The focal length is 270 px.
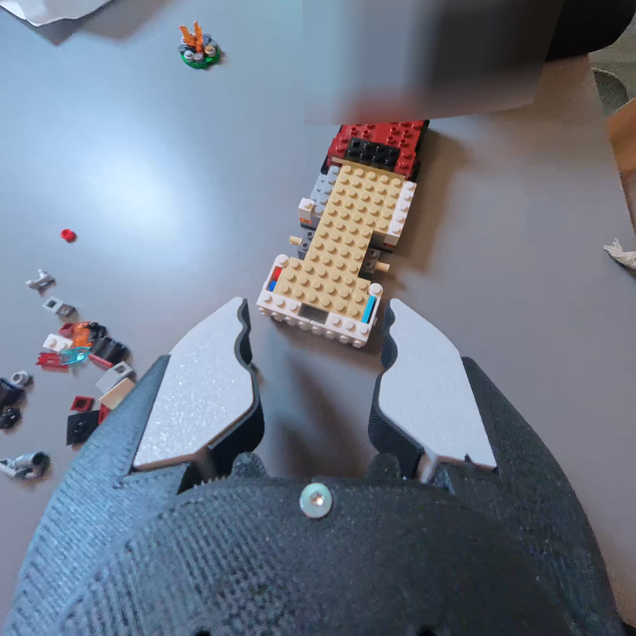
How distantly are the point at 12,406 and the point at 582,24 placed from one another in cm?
47.0

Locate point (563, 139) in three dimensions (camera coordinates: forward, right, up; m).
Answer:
(0.196, 0.181, 0.131)

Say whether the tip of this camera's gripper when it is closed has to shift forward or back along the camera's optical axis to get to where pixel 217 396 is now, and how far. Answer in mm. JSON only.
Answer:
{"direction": "back", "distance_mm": 69}

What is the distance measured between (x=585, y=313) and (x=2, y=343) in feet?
1.176

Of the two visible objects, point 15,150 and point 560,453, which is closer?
point 560,453

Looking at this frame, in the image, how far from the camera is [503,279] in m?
0.169

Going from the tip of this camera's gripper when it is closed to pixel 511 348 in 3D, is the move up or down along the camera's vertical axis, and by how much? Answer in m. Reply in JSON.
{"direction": "down", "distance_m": 0.027}

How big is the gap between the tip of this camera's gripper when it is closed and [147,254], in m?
0.125

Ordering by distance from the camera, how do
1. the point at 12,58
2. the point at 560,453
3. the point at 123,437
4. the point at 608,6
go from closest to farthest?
the point at 123,437 → the point at 560,453 → the point at 608,6 → the point at 12,58

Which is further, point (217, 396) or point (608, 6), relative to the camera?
point (608, 6)

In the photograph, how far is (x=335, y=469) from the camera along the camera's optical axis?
5.63 inches

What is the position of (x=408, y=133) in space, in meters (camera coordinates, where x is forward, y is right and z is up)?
(0.171, 0.058, 0.118)

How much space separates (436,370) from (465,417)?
0.058 ft

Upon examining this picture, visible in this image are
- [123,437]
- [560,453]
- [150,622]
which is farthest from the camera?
[560,453]

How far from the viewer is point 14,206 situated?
19.3cm

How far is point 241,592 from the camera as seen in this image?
0.130 feet

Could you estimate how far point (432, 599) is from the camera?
39 millimetres

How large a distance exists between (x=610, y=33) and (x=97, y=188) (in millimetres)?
413

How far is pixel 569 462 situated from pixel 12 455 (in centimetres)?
30.2

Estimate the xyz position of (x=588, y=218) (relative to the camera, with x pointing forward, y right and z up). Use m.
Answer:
(0.179, 0.181, 0.066)

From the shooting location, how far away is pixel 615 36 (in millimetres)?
213

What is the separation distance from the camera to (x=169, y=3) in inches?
9.83

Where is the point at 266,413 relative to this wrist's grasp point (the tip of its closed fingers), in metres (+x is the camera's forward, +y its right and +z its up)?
(0.007, -0.029, -0.063)

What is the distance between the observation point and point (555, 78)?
0.212 metres

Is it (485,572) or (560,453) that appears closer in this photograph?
(485,572)

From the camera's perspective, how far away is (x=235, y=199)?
19.1 centimetres

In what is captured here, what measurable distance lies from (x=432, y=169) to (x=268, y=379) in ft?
0.611
